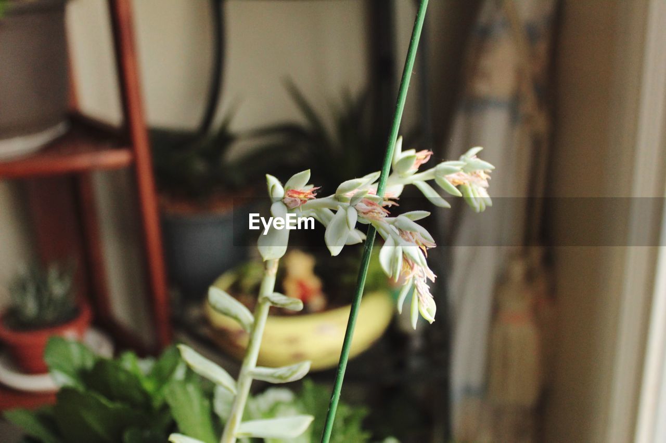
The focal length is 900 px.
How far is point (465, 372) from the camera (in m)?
0.814
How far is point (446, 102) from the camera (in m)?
0.878
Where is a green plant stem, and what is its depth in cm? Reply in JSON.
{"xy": [250, 352], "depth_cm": 40.3}
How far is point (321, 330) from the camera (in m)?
0.717
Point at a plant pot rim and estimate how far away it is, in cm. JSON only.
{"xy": [299, 317], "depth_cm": 72.8}
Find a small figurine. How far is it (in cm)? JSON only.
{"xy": [303, 281], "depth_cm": 74.9}
